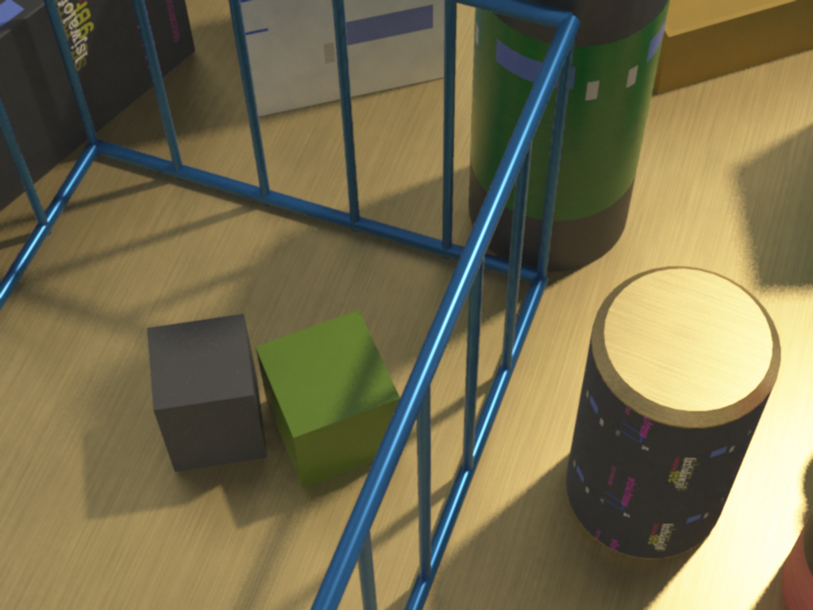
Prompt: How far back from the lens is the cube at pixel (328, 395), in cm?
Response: 56.9 centimetres

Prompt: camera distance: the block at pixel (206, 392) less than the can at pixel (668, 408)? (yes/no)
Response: no

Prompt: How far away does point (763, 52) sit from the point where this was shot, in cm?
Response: 71.6 centimetres

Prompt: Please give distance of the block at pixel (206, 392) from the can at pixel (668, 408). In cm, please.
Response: 18.7 centimetres

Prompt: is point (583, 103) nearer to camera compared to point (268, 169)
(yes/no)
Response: yes

